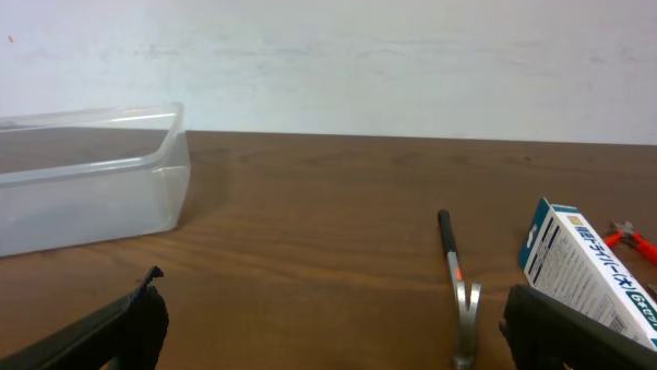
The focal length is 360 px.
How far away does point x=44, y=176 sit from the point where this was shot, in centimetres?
32.3 centimetres
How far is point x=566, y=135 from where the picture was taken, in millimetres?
567 millimetres
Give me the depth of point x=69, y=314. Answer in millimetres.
307 millimetres
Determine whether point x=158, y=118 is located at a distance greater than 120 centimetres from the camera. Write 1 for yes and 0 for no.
0
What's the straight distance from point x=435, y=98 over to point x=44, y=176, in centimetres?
51.7 centimetres
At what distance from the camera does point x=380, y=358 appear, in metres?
0.262 metres
